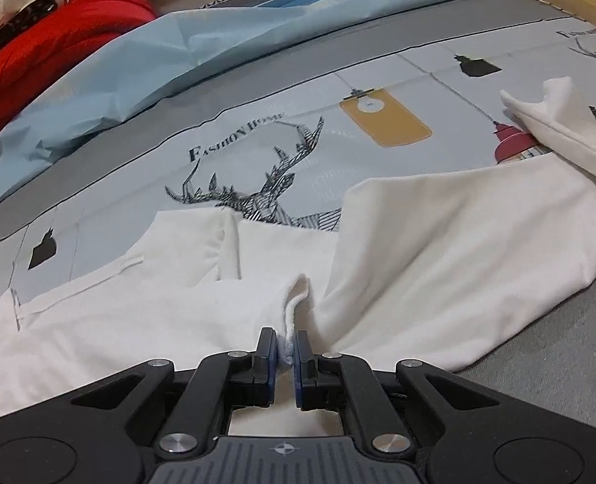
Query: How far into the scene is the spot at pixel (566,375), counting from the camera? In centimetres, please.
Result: 16.0 centimetres
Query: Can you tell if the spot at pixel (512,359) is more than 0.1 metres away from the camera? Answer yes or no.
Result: yes
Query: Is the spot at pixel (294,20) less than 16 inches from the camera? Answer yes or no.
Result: no
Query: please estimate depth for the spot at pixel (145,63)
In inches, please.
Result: 20.9 inches
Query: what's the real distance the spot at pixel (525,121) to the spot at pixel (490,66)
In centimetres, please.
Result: 14.7 centimetres
